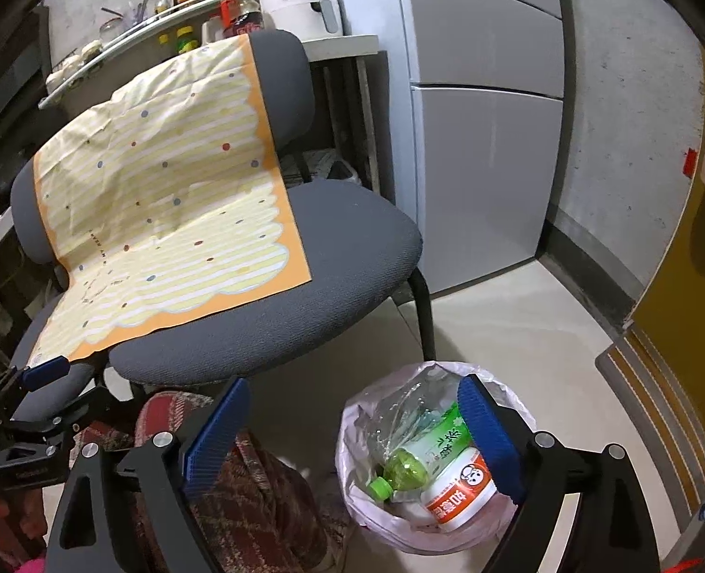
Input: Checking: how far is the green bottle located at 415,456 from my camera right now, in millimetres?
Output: 314 mm
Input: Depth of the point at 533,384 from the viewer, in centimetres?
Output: 61.5 cm
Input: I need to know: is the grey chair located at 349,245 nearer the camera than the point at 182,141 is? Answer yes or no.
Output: yes
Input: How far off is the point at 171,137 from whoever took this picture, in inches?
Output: 16.0 in
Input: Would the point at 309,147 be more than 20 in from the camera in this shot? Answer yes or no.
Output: yes
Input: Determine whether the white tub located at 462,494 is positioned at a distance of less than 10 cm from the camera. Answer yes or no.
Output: no
